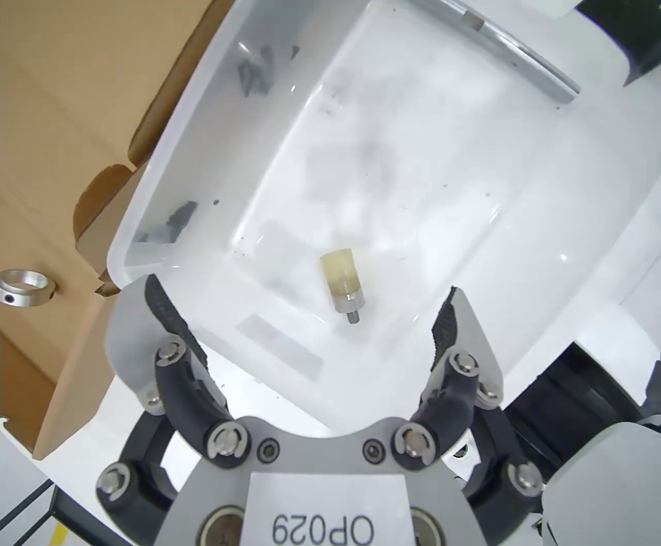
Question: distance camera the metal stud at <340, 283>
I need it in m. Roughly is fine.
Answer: about 0.18 metres

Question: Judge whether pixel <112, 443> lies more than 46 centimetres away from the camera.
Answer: no

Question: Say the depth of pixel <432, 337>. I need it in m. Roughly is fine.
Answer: about 0.21 metres

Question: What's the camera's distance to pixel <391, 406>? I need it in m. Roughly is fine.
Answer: about 0.22 metres

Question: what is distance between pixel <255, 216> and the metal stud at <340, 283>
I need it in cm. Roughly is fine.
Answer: about 9 centimetres

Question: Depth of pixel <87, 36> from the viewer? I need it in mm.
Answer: about 141 millimetres

